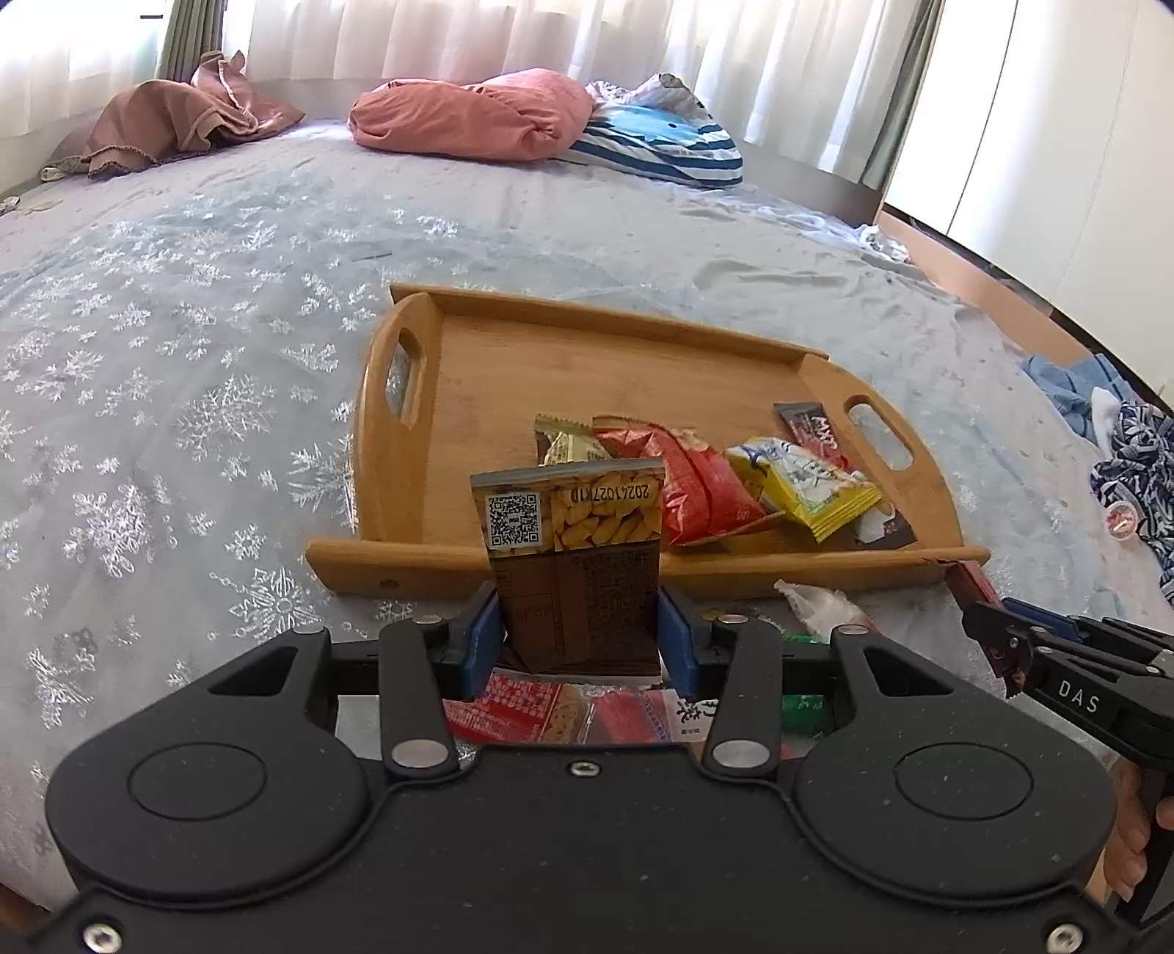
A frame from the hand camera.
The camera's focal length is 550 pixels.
A person stands in front of the camera, facing it. Which of their hands, right or left, is farther from the yellow snack bag at x=792, y=481?

Right.

If you swept your gaze across the photo from one side edge to the other, which edge, left or right, should you start from to reach the yellow snack bag at x=792, y=481 as late as possible?

Left.

